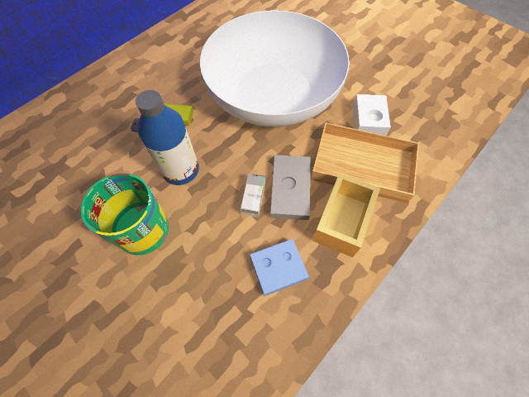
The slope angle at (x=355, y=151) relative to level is 0 degrees.
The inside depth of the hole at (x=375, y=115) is 0.4 inches.
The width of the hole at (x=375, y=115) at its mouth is 1.0 inches.
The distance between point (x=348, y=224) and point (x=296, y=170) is 4.3 inches.
